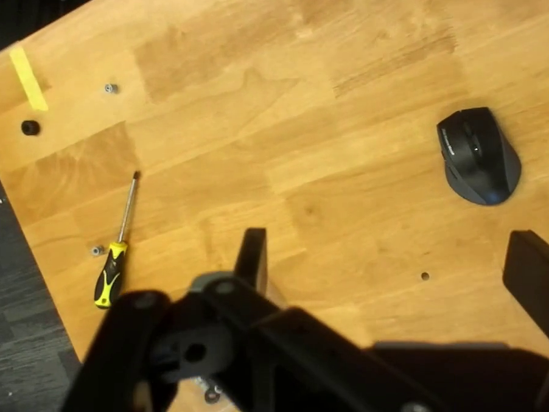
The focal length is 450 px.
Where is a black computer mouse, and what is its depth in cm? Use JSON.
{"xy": [480, 156], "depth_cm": 44.4}
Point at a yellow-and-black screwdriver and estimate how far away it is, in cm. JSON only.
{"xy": [111, 272], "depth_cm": 59.8}
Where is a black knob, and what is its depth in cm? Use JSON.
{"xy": [30, 127], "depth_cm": 60.9}
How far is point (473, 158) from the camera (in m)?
0.446
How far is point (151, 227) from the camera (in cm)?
59.6
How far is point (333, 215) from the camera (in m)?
0.526
